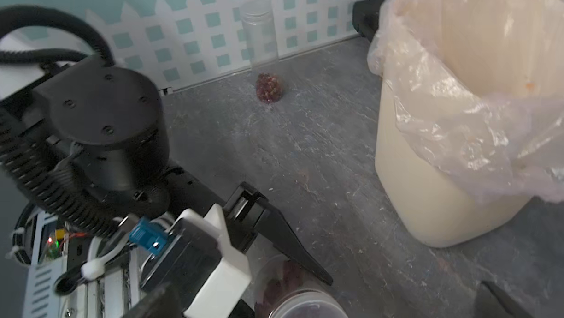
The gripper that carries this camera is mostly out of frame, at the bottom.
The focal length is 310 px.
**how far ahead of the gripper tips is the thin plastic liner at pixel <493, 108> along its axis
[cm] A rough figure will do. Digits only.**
15

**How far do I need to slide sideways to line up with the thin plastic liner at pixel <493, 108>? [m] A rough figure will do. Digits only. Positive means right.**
0.12

